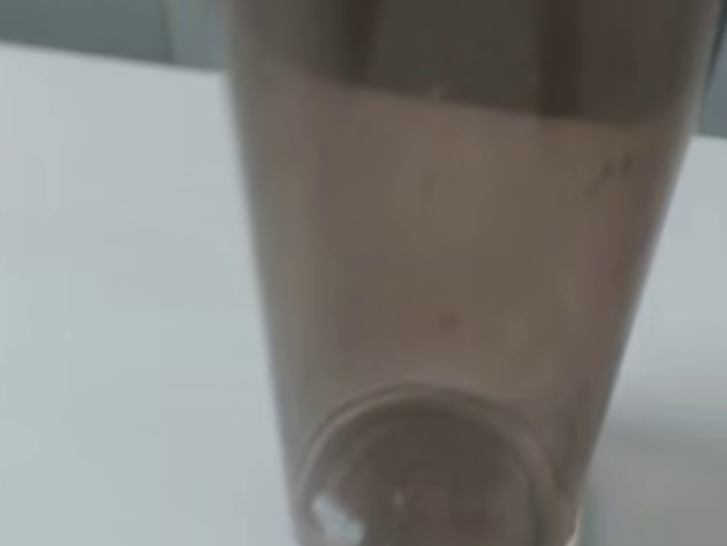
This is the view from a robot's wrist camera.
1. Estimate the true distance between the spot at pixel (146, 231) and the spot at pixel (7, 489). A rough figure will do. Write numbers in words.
Ninety-one millimetres.
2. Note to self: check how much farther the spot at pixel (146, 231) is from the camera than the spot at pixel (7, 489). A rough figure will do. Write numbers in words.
Fifty-nine millimetres.
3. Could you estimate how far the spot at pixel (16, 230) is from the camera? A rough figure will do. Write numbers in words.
Three hundred twenty-two millimetres.
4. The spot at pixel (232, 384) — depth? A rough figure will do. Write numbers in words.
Two hundred eighty-seven millimetres.
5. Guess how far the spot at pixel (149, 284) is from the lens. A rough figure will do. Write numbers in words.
Three hundred ten millimetres.
